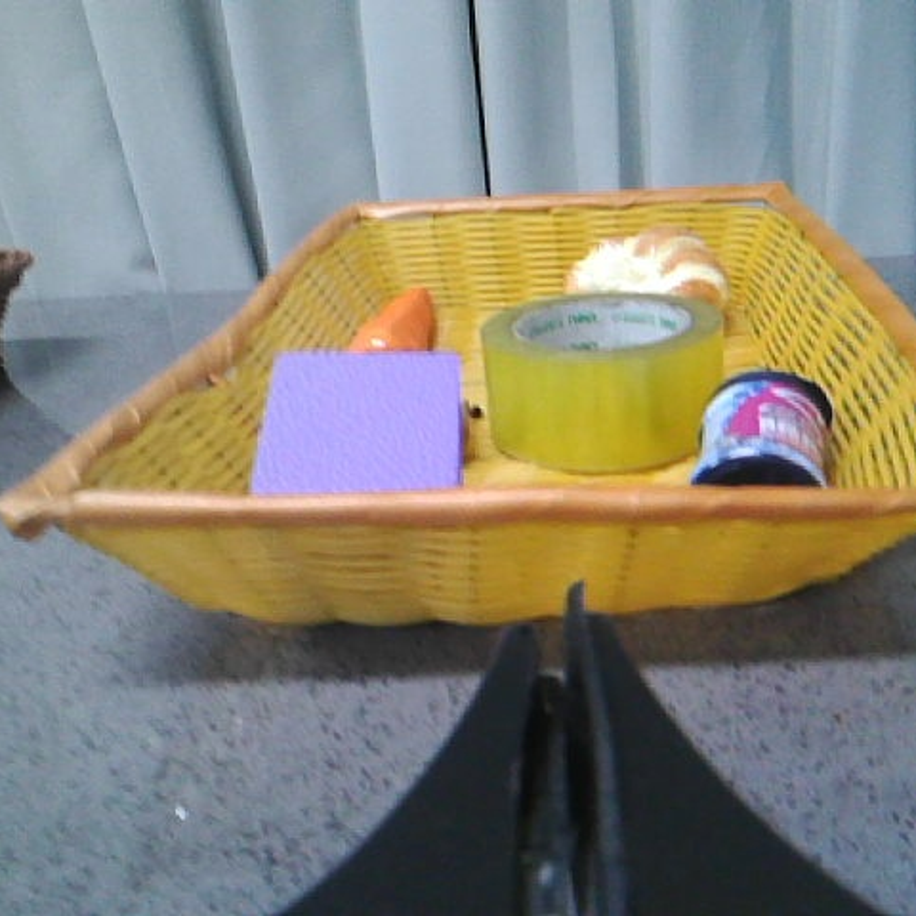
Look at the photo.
Which object is farther from the gripper's fingertips in 3D space, the yellow basket near (287, 542) or the tape near (600, 380)? -> tape
In the camera view, which way is the tape near (600, 380) from the purple block near (353, 420): left or right? -> right
Will the fingertips go beyond the purple block near (353, 420) if the gripper is pushed forward 0.07 m? (Y/N) -> N
